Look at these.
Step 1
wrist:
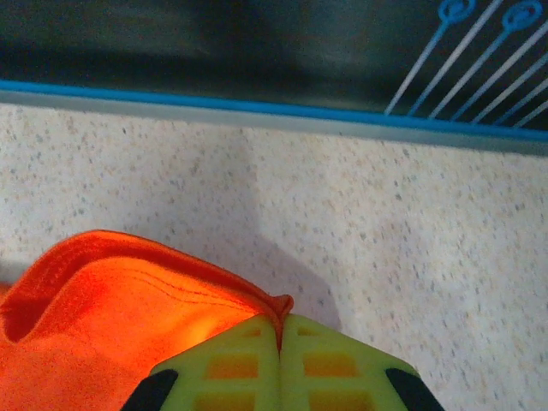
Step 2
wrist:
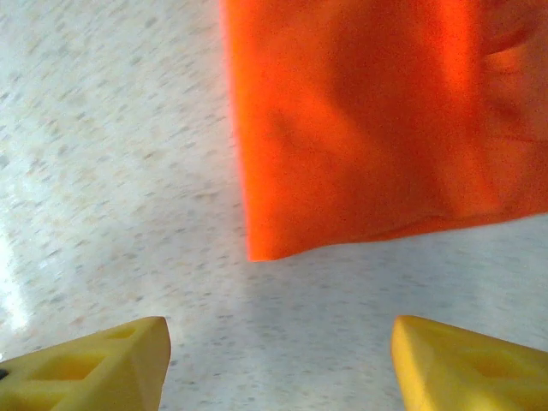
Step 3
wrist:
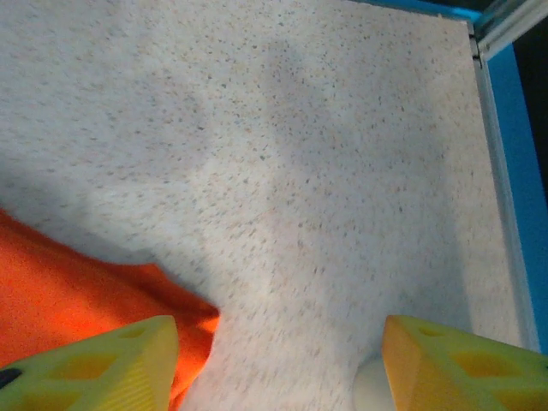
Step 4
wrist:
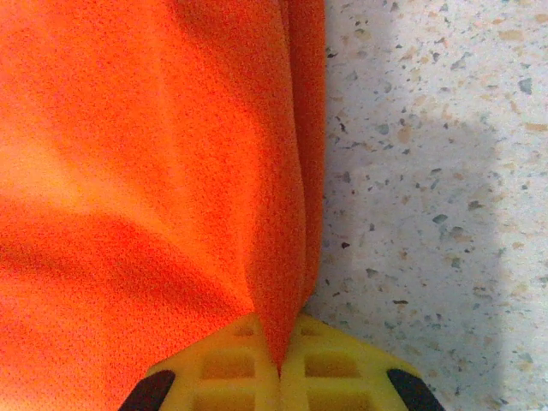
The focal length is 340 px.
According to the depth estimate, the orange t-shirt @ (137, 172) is 4.0 inches from the camera.
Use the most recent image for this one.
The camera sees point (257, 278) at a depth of 3.1 inches.
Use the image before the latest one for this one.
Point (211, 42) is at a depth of 11.9 inches.
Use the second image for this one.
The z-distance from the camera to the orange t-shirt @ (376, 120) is 8.3 inches.
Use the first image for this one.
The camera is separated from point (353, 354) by 2.7 inches.
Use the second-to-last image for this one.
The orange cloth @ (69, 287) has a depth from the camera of 7.8 inches.
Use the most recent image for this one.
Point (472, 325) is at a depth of 3.2 inches.
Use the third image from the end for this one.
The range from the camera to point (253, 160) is 7.8 inches.
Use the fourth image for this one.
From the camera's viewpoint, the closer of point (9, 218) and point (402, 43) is point (402, 43).
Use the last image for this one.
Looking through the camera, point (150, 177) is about 4.0 inches away.
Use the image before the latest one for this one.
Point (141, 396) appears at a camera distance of 2.8 inches.
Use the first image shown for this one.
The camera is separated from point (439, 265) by 8.7 inches.
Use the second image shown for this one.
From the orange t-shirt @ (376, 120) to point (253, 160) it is 3.3 inches.
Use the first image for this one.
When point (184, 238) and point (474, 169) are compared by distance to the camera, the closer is point (184, 238).
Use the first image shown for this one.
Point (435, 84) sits 9.1 inches from the camera.
